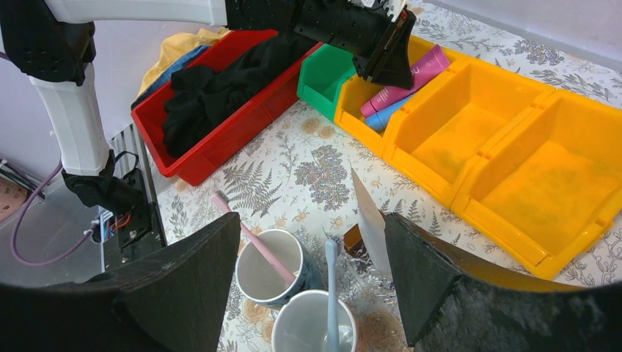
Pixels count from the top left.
Prompt: find the forward offset of the pink toothbrush from the fingertips along the gripper's pointing direction
No need to be exact.
Response: 7 centimetres

Prompt: Along the approach direction, how far is the pink toothpaste tube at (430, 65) past the fingertips? No need to be exact.
Response: 34 centimetres

Prompt: Lateral shift needed to align the end effector with the pink toothbrush? No need to be exact.
Response: 3 centimetres left

